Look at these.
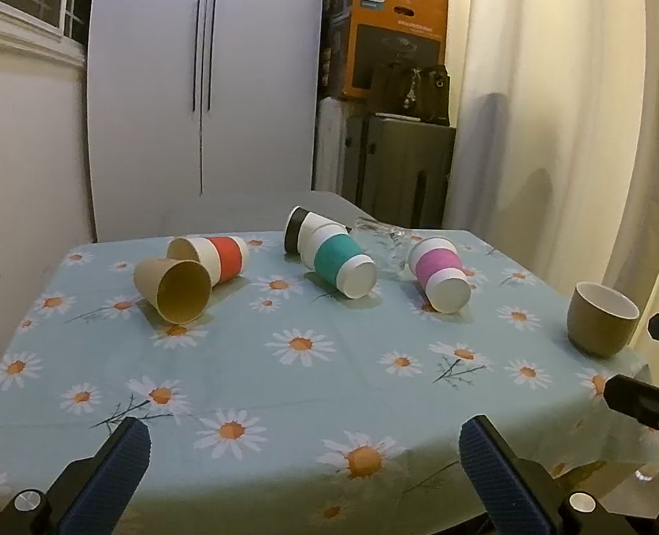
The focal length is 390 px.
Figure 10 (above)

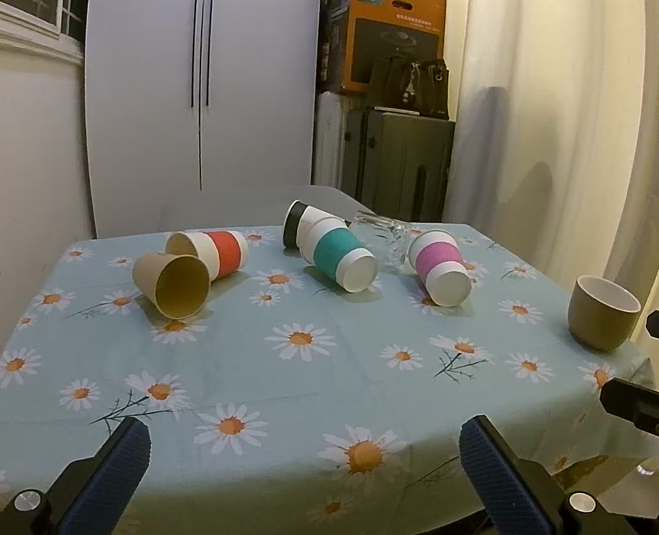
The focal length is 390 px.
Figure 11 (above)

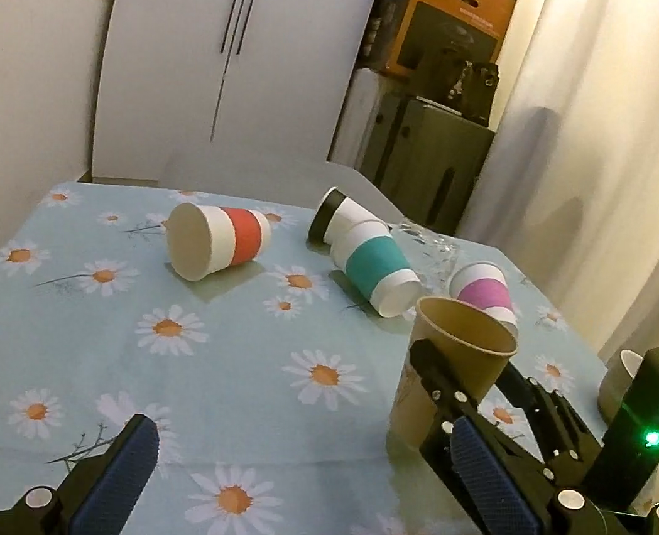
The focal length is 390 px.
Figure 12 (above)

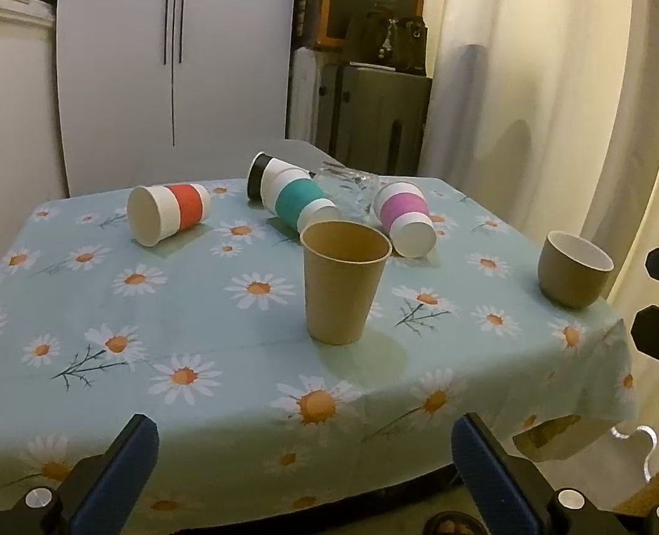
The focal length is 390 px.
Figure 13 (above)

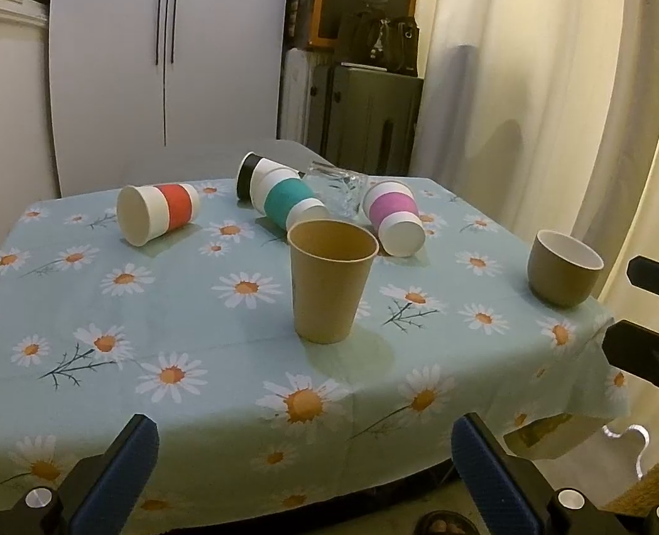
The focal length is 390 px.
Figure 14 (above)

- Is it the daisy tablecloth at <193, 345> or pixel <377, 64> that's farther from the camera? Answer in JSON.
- {"value": "pixel <377, 64>"}
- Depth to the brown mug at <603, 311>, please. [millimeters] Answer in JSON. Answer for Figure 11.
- {"value_mm": 373}
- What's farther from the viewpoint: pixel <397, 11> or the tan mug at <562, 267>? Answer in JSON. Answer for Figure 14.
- {"value": "pixel <397, 11>"}
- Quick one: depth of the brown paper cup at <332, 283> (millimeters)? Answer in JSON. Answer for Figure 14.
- {"value_mm": 284}
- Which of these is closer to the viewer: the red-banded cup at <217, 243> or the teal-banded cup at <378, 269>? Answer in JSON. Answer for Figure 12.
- {"value": "red-banded cup"}
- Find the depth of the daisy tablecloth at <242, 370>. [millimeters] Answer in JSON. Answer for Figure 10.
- {"value_mm": 337}
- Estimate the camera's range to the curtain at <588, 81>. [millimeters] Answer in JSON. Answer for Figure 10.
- {"value_mm": 816}
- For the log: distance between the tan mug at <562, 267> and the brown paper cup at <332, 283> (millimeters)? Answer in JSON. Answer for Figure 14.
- {"value_mm": 291}
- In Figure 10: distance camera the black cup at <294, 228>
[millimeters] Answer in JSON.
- {"value_mm": 564}
